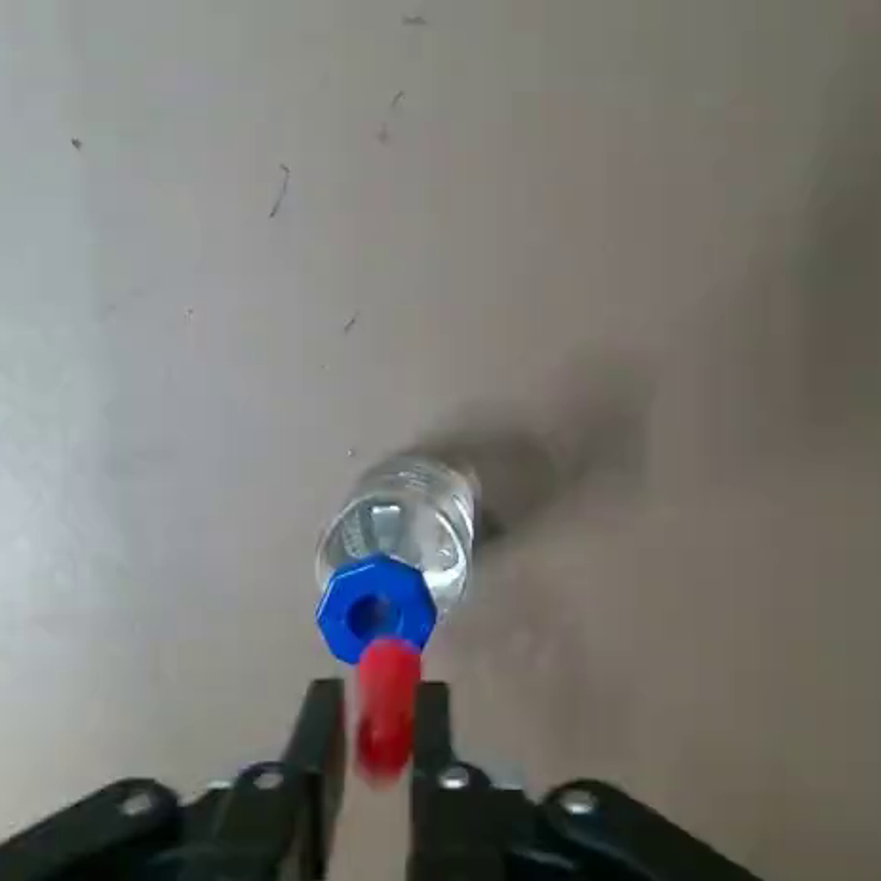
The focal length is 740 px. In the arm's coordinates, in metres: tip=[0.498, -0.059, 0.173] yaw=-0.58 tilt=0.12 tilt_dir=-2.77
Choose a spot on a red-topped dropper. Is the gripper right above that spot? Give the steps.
Red-topped dropper: at (389, 666)
Going straight down, the gripper lands at: (382, 717)
Gap right in the picture ≈ 0.000 m
Gap up in the picture ≈ 0.006 m
Picture right, in the arm's axes = (cos(yaw), sin(yaw)) = (cos(-0.58), sin(-0.58)) = (0.836, -0.548)
Picture up, in the arm's axes = (-sin(yaw), cos(yaw)) = (0.548, 0.836)
Move = gap right * picture right + gap up * picture up = 0.000 * (0.836, -0.548) + 0.006 * (0.548, 0.836) = (0.003, 0.005) m
Goal = tip + move = (0.498, -0.059) + (0.003, 0.005) = (0.501, -0.054) m
Length of the move = sqrt(0.003^2 + 0.005^2) = 0.006 m
Lined up (within 0.02 m)? 0.006 < 0.02, so yes
